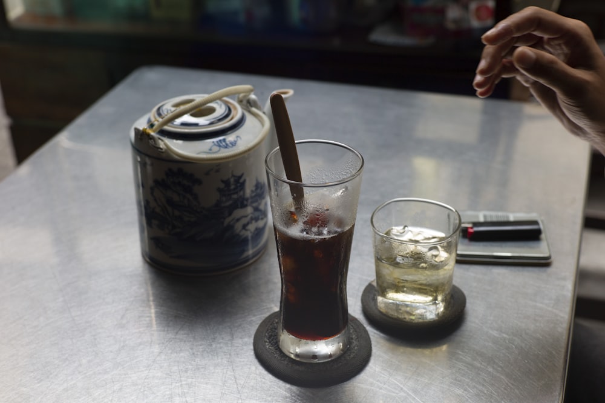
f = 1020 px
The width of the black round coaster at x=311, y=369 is 3.9 inches.
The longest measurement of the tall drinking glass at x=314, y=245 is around 7.3 inches.
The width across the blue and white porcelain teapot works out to 4.8 inches.
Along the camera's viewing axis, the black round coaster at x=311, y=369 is 34.3 inches out.
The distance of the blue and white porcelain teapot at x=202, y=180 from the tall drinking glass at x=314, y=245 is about 5.7 inches.
